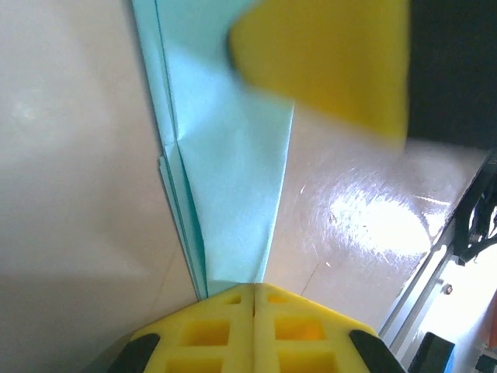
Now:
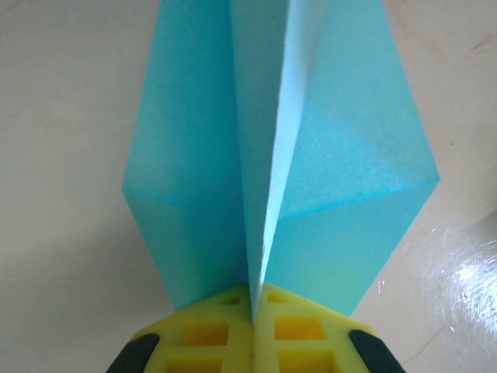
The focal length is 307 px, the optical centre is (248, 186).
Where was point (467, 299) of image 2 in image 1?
[337, 222]
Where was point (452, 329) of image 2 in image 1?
[328, 264]
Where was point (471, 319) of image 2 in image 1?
[346, 245]
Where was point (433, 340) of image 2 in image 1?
[309, 286]
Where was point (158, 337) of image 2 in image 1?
on the gripper
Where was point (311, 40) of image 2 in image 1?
out of view
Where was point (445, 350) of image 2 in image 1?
[325, 293]
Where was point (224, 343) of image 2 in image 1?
on the gripper
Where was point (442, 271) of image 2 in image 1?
[301, 191]
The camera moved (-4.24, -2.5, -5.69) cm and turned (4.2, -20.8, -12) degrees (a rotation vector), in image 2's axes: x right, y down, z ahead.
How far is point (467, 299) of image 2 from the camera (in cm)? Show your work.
In image 1: (337, 222)
Lens distortion: small
Corrected for the turn = (337, 222) rotated by (-4.2, 20.8, 12) degrees = (466, 290)
Disparity in y = 290 - 299 = -9 px, too small to triangulate
Depth by eye: about 15.8 cm
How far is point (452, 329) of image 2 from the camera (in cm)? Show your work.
In image 1: (328, 264)
Lens distortion: small
Corrected for the turn = (328, 264) rotated by (-4.2, 20.8, 12) degrees = (443, 336)
Disparity in x = 443 - 452 = -9 px, too small to triangulate
Depth by eye: about 16.1 cm
